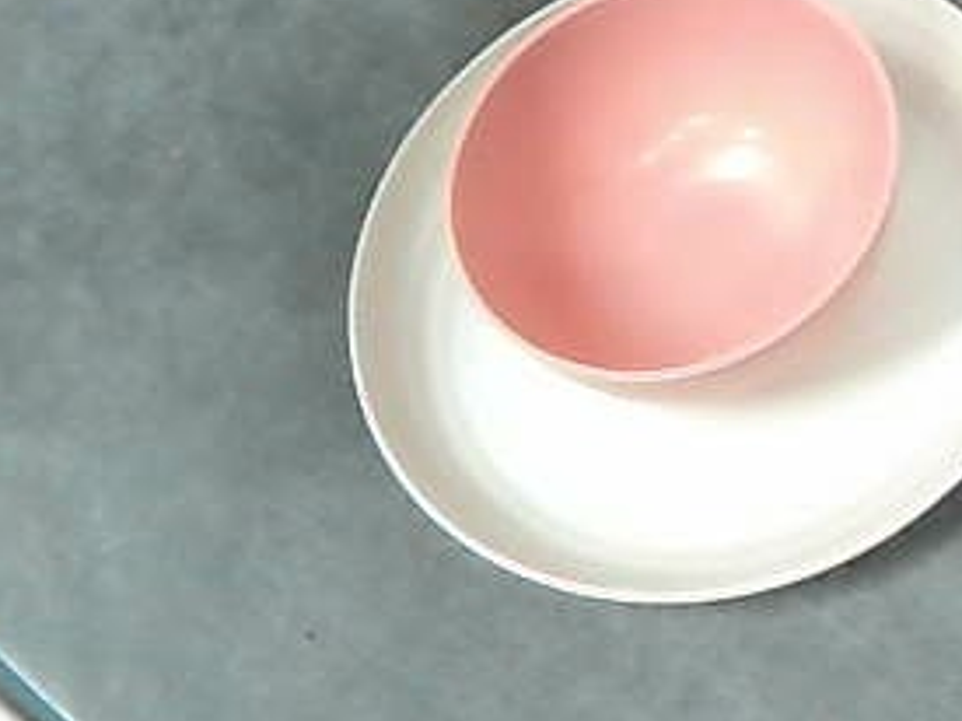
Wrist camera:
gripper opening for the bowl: 12.0 centimetres
